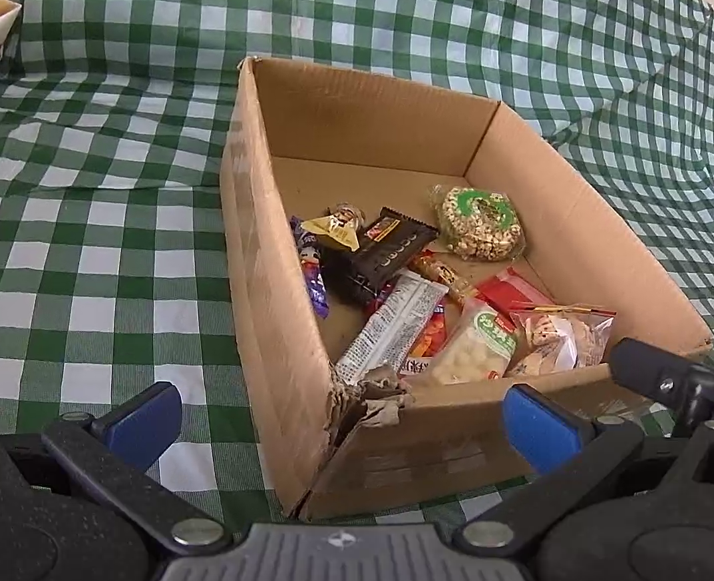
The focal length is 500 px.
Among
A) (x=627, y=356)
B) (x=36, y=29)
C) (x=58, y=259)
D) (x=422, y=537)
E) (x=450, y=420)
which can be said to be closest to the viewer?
(x=422, y=537)

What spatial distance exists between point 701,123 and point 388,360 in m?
1.119

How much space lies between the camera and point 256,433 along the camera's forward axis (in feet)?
0.985

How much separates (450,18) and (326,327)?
566mm

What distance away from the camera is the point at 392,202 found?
0.483 metres

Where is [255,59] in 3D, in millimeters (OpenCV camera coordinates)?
(-88, -201, 393)

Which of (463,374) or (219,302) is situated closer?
(463,374)

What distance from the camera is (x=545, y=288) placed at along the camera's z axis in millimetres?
444

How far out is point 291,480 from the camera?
0.242 meters

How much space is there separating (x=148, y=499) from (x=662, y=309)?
0.371m

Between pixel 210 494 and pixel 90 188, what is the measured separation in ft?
0.998

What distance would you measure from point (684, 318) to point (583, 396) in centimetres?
14.6

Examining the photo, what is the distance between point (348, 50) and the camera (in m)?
0.639

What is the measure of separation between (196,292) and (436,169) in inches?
12.24

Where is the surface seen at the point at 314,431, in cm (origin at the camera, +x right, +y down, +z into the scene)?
(-1.8, 5.9, 20.1)

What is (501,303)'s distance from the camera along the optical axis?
0.394 m

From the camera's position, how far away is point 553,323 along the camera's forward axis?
317mm

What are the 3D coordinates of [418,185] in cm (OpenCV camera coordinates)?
(6.7, -11.2, 52.2)

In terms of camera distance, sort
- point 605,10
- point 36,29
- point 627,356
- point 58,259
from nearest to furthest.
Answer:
point 627,356, point 58,259, point 36,29, point 605,10

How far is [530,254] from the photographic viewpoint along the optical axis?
0.468m

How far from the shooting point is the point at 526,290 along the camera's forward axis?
0.412 metres

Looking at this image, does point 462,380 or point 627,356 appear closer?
point 627,356
